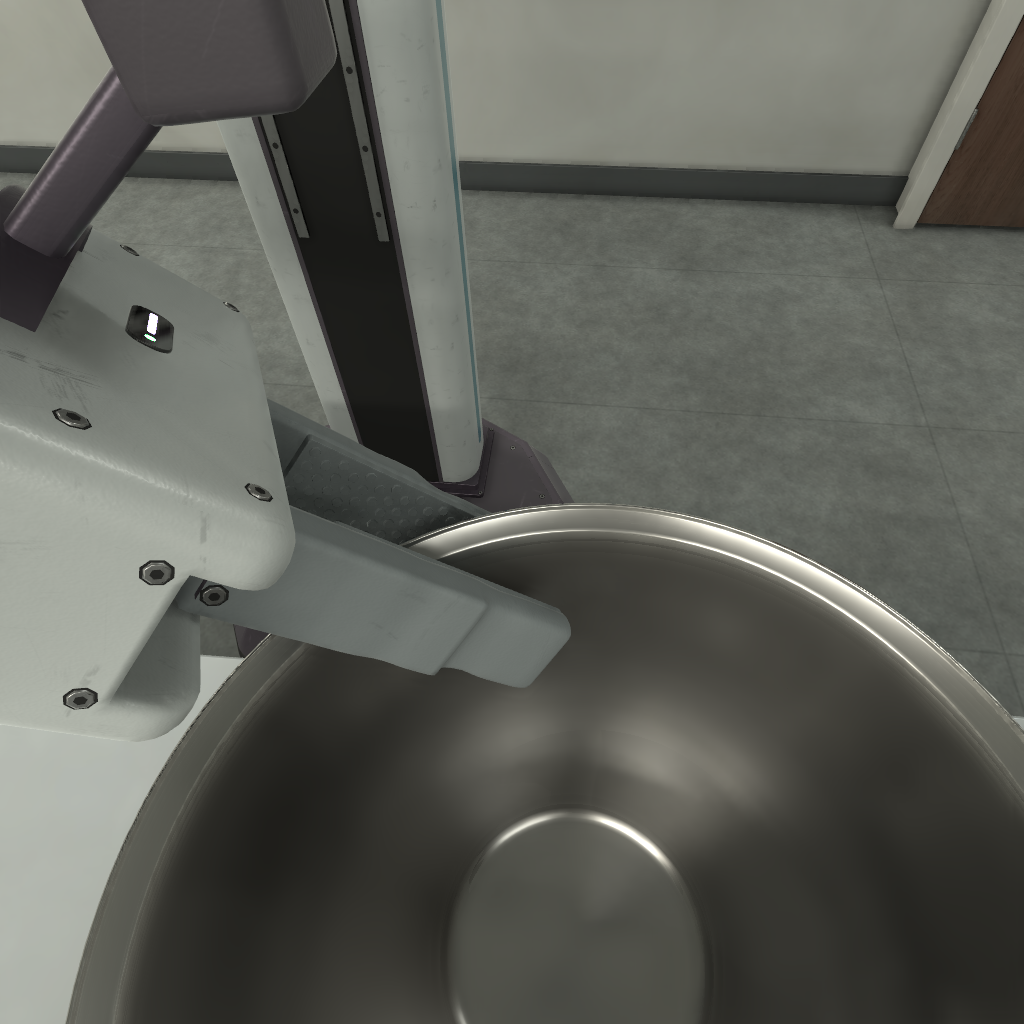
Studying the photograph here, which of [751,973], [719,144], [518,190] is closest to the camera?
[751,973]

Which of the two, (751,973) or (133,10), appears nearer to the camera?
(133,10)

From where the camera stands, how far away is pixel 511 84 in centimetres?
168.3

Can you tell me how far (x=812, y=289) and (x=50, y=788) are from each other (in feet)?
5.803

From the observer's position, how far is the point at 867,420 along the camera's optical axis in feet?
4.463

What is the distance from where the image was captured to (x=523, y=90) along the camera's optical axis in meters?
1.691

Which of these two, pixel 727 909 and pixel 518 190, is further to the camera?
pixel 518 190

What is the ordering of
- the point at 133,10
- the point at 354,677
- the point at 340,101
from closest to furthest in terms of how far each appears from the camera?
the point at 133,10 < the point at 354,677 < the point at 340,101

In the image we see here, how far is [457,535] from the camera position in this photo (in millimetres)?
178

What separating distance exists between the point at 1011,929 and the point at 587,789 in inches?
5.14

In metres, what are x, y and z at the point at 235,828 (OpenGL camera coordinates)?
(-0.068, -0.077, -0.159)

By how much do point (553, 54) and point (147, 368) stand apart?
188.3cm

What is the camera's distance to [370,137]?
0.556 m

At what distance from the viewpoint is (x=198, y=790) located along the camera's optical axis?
0.145m

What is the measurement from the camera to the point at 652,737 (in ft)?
0.760

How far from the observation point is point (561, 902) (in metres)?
0.231

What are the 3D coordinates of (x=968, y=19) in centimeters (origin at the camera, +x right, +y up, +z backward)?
(102.9, 111.0, -146.8)

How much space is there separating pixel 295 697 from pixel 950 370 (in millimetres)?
1672

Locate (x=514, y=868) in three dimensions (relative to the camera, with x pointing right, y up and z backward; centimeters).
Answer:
(0.1, -13.0, -23.8)

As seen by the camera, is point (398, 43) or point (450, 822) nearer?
point (450, 822)

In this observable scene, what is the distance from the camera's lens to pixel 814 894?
0.198 m

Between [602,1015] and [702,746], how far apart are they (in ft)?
0.301

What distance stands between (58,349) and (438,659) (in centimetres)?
9.4
